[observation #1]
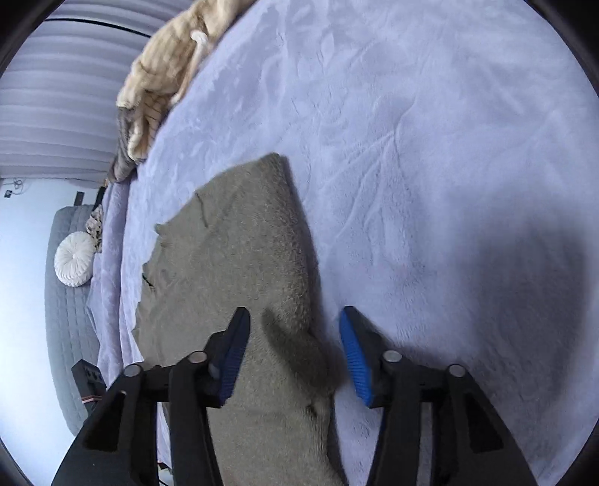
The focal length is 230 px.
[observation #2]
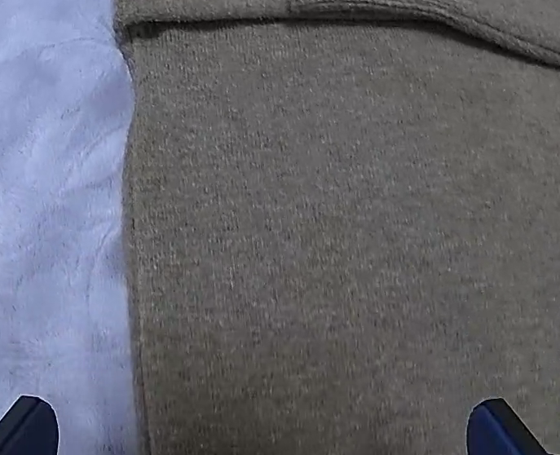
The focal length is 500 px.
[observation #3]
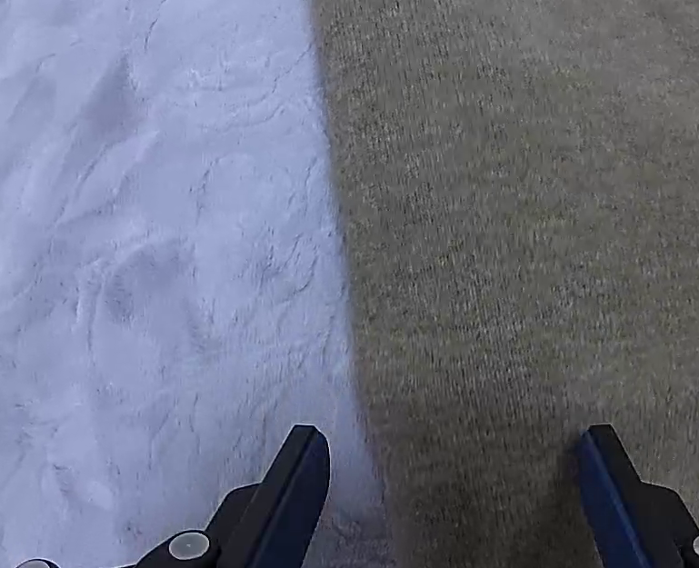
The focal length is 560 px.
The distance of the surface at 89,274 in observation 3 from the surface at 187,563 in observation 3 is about 124 mm.
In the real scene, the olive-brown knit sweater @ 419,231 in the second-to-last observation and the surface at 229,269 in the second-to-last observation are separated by 74 mm, point to point.
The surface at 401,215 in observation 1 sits 89 mm from the camera.
